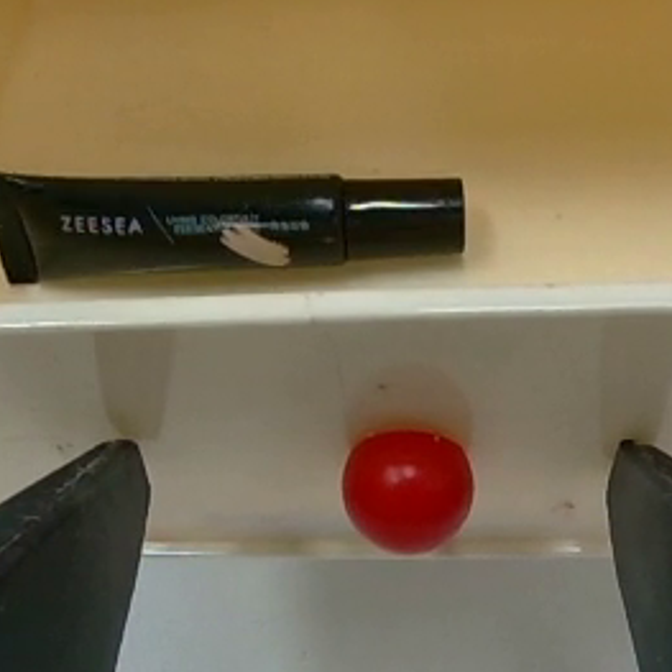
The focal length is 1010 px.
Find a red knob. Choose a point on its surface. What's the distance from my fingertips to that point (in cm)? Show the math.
Where the fingertips would meet: at (372, 464), depth: about 14.9 cm
Red knob: at (407, 489), depth: about 13.8 cm
Ahead = object depth - fingertip depth = 13.8 - 14.9 = -1.1 cm
Right of the fingertips: about 0.5 cm
Down from the fingertips: about 0.2 cm
Distance = sqrt(ahead^2 + right^2 + down^2) = sqrt((-1.1)^2 + 0.5^2 + 0.2^2) = 1.2 cm
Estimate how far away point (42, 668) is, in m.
0.108
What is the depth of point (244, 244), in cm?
20.3
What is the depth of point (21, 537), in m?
0.104
